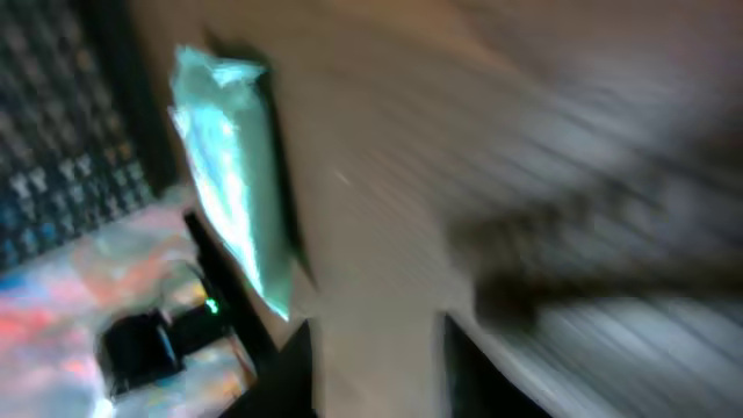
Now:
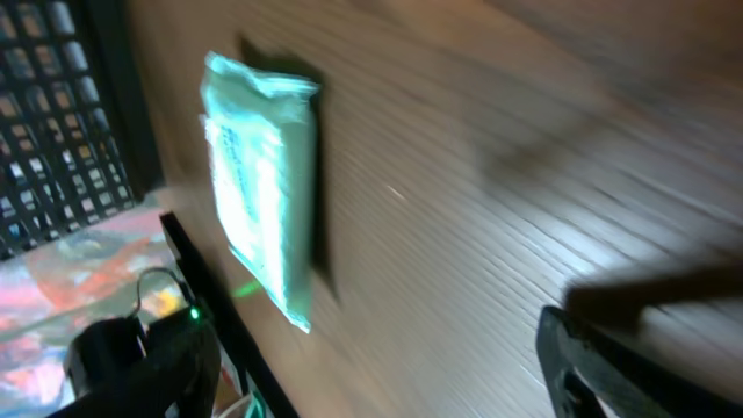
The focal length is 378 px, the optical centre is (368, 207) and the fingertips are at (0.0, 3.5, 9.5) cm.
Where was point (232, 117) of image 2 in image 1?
[192, 108]
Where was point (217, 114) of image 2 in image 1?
[181, 105]
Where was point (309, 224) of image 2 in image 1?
[277, 212]
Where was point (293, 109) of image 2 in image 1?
[241, 95]
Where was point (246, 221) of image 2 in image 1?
[224, 212]
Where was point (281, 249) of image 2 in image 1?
[251, 239]
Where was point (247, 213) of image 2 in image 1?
[222, 204]
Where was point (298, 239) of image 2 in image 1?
[267, 228]
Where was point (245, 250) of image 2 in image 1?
[231, 242]
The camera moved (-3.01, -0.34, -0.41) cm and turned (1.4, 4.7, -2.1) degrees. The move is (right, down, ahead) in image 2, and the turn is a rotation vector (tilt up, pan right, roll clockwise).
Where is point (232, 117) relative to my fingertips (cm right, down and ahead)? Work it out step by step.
Match in image 1: (192, 108)
Lens distortion: small
With the camera's turn undone = (192, 108) rotated by (-1.4, -4.7, 2.1) degrees = (158, 107)
Parallax in x = 158 − 232 = -74 px
Pixels from centre = 158 − 368 = -210 px
Depth = (focal length × move right − pixels from centre × move ahead) / parallax = (378 × (-3.01) − (-210) × (-0.41)) / (-74) = (-1137.78 − 86.1) / (-74) = -1223.88 / (-74) = 16.5 cm
Right of the camera = (x − centre x) × depth / focal length = (232 − 368) × 16.5 / 378 = -5.9 cm
Down from the camera = (y − centre y) × depth / focal length = (117 − 207) × 16.5 / 378 = -3.9 cm
From the fingertips = (right, down, depth) − fingertips = (-5.9, -3.9, 16.5) − (0.0, 3.5, 9.5) = (-5.9, -7.4, 7.0) cm
Would closing now pinch that exact spot? no
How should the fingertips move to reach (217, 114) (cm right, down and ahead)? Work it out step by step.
Match in image 1: (181, 105)
Lens distortion: small
With the camera's turn undone = (181, 105) rotated by (-1.4, -4.7, 2.1) degrees = (146, 103)
Parallax in x = 146 − 217 = -71 px
Pixels from centre = 146 − 368 = -222 px
Depth = (focal length × move right − pixels from centre × move ahead) / parallax = (378 × (-3.01) − (-222) × (-0.41)) / (-71) = (-1137.78 − 91.02) / (-71) = -1228.8 / (-71) = 17.3 cm
Right of the camera = (x − centre x) × depth / focal length = (217 − 368) × 17.3 / 378 = -6.9 cm
Down from the camera = (y − centre y) × depth / focal length = (114 − 207) × 17.3 / 378 = -4.3 cm
From the fingertips = (right, down, depth) − fingertips = (-6.9, -4.3, 17.3) − (0.0, 3.5, 9.5) = (-6.9, -7.8, 7.8) cm
Would closing now pinch that exact spot? no
